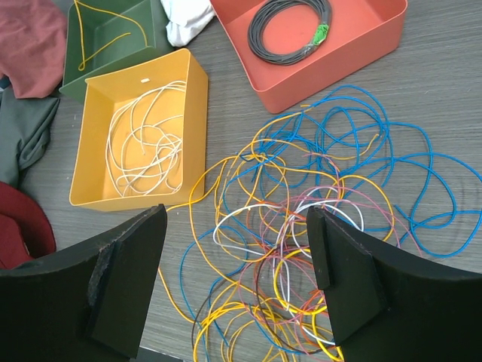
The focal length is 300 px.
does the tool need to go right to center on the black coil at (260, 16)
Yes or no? yes
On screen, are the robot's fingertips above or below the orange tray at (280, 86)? below
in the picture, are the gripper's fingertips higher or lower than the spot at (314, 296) higher
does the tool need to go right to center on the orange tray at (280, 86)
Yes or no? yes
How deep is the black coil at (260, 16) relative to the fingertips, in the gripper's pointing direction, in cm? approx. 37.9 cm
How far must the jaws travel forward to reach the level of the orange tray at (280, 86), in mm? approx. 215 mm
